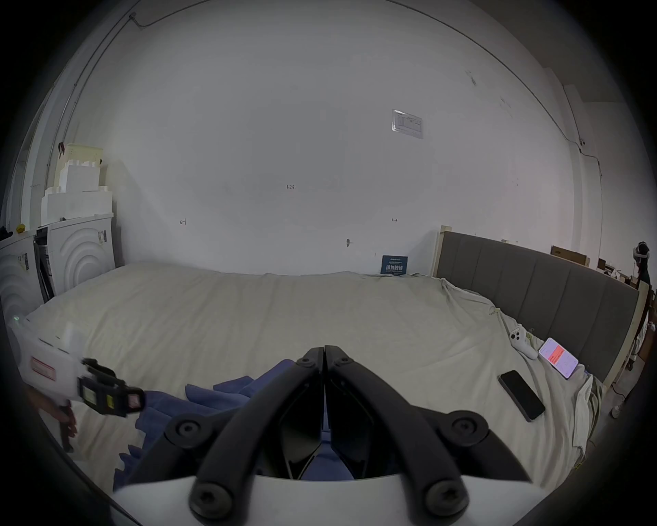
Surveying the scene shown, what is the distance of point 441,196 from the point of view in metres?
1.092

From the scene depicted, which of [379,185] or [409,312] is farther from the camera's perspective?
[379,185]

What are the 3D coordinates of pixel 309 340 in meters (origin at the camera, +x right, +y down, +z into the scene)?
(-0.050, 0.195, 0.469)

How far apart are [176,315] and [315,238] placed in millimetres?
768

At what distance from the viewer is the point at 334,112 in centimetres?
88.5

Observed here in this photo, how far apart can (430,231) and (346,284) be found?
2.287 ft

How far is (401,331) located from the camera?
522mm

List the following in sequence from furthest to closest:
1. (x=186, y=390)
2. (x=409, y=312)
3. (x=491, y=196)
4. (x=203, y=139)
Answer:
(x=491, y=196) → (x=203, y=139) → (x=409, y=312) → (x=186, y=390)

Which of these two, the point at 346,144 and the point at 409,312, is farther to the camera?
the point at 346,144

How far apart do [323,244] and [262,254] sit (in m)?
0.344

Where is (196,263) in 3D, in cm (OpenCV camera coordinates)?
(-78.2, -0.1, 97.9)

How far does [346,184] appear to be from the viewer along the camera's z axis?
1.003 m

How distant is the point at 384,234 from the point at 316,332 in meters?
0.782

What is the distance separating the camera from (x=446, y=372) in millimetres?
353

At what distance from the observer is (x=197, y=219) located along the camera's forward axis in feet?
3.034

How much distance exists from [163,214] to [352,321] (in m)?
1.215

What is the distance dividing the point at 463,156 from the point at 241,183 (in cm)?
148.0

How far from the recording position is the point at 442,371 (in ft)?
1.169

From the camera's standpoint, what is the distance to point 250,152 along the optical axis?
88.3cm

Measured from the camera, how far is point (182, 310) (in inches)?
19.61

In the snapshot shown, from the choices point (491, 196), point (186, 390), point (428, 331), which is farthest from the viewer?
point (491, 196)

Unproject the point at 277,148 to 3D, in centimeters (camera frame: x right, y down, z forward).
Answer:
(-27.5, -61.5, 90.0)

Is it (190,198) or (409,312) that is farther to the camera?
(190,198)
